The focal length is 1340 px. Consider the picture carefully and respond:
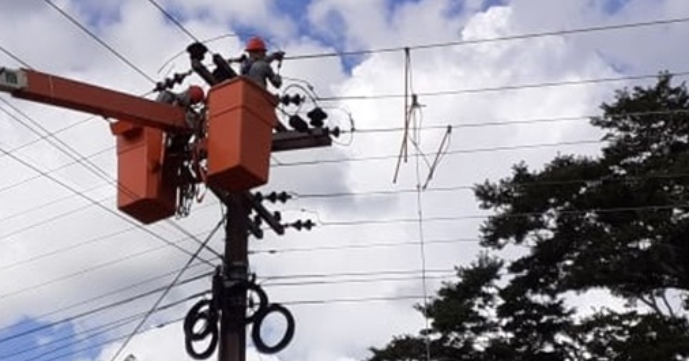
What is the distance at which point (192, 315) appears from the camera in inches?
594

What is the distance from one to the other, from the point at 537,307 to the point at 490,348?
4.54 feet

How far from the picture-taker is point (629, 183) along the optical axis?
3055 centimetres

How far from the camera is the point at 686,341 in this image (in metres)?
28.8

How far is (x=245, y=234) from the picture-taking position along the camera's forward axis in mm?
15246

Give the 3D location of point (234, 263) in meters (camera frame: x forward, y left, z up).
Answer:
(15.09, 1.23, -0.93)

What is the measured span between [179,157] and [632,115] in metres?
19.9

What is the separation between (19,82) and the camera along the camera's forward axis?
1379 centimetres

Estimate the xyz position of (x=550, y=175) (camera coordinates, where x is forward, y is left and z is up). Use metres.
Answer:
(31.93, -4.84, 0.14)

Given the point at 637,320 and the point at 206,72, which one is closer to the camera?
the point at 206,72

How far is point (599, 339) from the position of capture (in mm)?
29578

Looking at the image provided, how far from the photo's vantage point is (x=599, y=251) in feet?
99.9

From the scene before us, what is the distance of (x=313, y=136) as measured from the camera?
1558 centimetres

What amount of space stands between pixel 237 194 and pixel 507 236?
17190 mm

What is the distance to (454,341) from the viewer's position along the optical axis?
30.4m

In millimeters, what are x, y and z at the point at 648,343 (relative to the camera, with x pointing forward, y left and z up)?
(28553, -6315, -3382)

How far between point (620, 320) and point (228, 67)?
16454mm

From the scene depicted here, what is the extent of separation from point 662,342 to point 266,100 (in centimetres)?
1649

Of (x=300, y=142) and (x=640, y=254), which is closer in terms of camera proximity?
(x=300, y=142)

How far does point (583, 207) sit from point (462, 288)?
334cm
